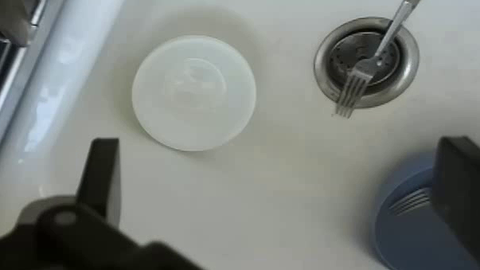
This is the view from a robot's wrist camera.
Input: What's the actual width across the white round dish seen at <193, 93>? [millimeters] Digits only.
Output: 139
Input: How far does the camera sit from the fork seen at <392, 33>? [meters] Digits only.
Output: 0.640
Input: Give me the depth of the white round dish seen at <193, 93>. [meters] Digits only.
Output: 0.650
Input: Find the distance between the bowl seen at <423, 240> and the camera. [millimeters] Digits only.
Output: 701
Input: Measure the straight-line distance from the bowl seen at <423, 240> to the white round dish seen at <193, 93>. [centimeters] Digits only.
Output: 33.3
